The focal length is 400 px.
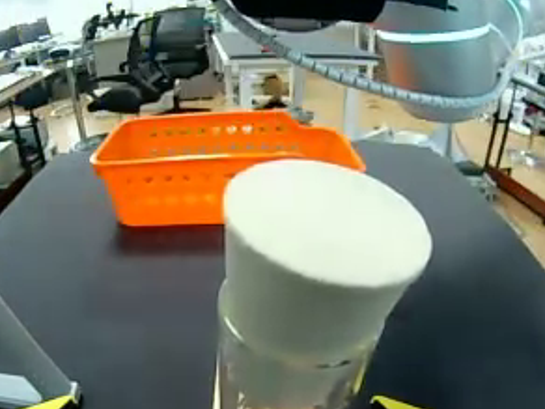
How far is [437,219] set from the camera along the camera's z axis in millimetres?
468

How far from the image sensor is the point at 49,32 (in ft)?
14.766

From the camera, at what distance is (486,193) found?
2.126 meters

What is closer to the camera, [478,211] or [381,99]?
[478,211]

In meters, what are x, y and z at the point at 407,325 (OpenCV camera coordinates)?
(0.118, 0.100, 0.314)

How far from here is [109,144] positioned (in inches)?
17.15

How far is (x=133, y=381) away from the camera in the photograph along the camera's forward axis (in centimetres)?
25.6

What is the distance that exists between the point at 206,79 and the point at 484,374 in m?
3.886

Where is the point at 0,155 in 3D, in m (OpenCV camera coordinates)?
(-1.643, -0.356, 2.014)

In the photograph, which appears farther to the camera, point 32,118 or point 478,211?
point 32,118

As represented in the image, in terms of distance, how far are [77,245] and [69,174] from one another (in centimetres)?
21.0

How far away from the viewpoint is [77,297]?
1.082ft

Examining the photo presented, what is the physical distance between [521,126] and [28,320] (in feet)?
14.758

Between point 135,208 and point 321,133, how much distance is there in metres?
0.260

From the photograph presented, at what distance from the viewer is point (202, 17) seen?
9.718ft

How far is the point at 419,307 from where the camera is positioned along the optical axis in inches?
13.16
